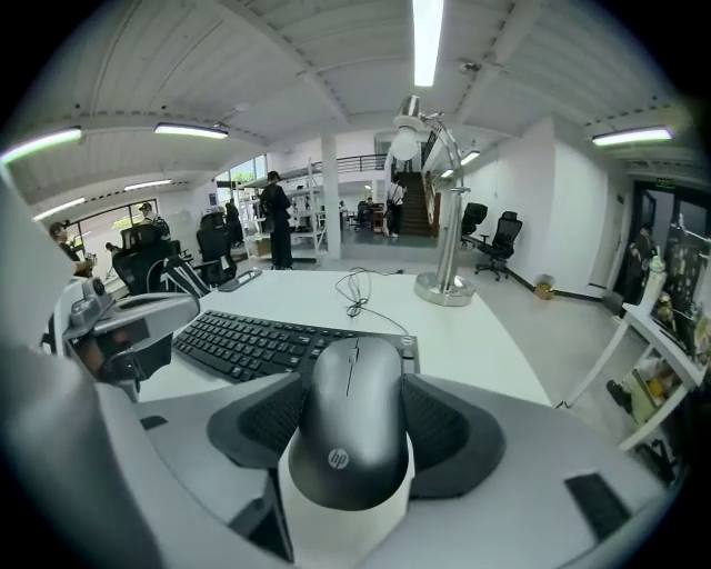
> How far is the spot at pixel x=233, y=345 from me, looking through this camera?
22.8 cm
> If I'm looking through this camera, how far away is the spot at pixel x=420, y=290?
38.7 cm
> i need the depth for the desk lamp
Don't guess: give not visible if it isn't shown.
35.4 cm
